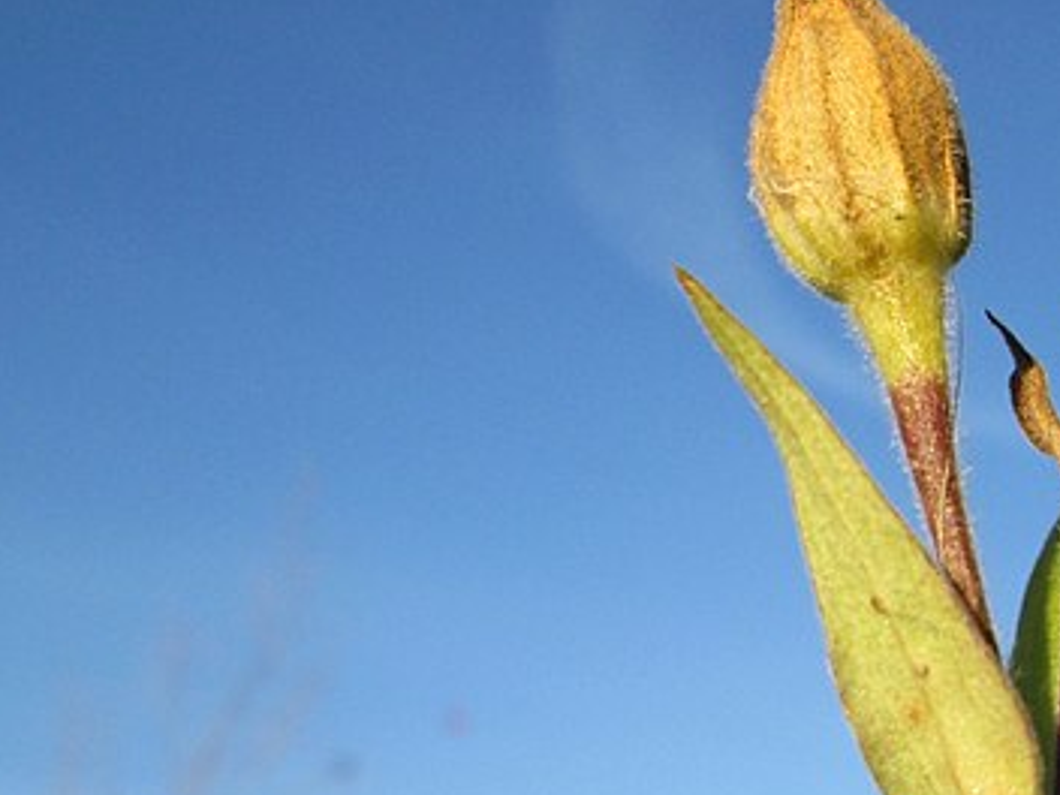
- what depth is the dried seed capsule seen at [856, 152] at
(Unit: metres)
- 0.118 m or so.
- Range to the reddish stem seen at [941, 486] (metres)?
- 0.115 m.
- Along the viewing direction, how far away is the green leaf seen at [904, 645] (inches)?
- Close to 4.3 in.
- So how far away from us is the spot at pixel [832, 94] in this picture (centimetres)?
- Roughly 11.8 cm from the viewpoint.
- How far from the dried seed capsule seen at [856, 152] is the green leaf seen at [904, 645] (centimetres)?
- Looks like 2.3 cm.
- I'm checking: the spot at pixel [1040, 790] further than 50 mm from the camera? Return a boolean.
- true
